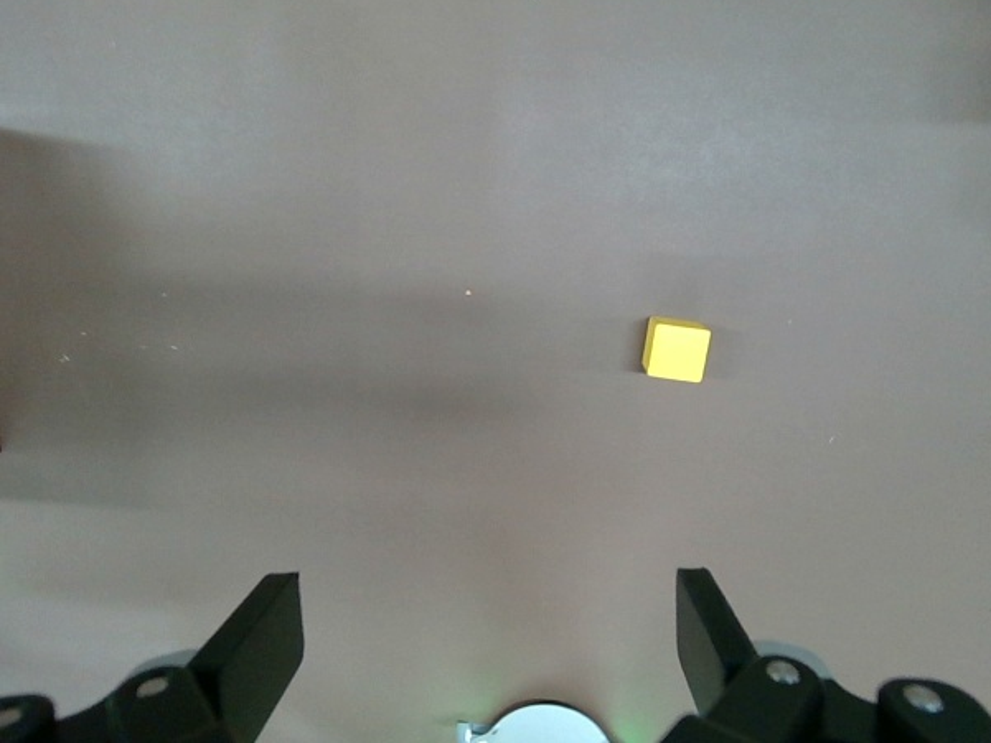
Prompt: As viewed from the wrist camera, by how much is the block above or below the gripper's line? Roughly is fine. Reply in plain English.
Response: Target offset 12 millimetres up.

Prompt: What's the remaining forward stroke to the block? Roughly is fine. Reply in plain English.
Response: 418 millimetres or so.

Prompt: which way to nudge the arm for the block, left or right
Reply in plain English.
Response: I'm going with right.

